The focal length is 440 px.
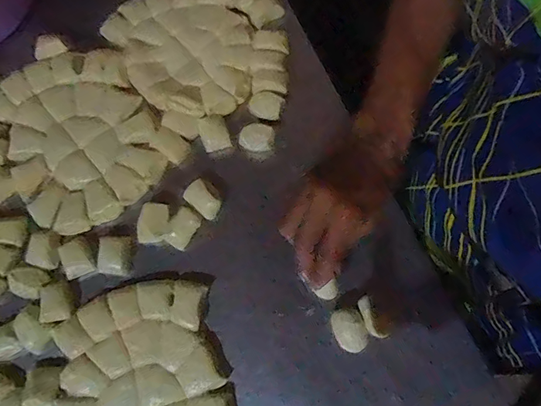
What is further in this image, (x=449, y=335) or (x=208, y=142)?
(x=208, y=142)

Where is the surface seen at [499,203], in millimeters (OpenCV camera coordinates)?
(165, 0, 306)

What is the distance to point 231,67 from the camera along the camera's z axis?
51.3 cm

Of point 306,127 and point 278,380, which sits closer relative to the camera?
point 278,380

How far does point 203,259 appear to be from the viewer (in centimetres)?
47.7

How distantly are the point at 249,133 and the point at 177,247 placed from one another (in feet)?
0.47

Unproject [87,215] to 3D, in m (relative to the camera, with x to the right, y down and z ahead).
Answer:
(-0.196, 0.013, 0.493)

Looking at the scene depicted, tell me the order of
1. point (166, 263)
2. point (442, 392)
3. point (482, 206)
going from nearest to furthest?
1. point (482, 206)
2. point (442, 392)
3. point (166, 263)

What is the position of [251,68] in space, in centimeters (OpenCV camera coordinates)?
(-2.1, -15.4, 51.1)

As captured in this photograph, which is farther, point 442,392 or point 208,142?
point 208,142

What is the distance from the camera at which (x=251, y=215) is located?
491 mm

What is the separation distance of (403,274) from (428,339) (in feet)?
0.22

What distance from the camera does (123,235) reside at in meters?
0.49

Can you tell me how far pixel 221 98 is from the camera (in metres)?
0.50

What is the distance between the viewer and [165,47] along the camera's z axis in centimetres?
53.1

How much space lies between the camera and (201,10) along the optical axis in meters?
0.54

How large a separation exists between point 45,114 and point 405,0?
40.3cm

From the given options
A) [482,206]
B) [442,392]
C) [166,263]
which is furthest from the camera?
[166,263]

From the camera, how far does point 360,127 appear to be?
399mm

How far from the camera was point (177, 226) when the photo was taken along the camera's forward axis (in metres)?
0.47

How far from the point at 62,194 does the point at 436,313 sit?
0.42m

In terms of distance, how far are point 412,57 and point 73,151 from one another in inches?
14.64

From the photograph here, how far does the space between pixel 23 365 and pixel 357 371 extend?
1.111 ft
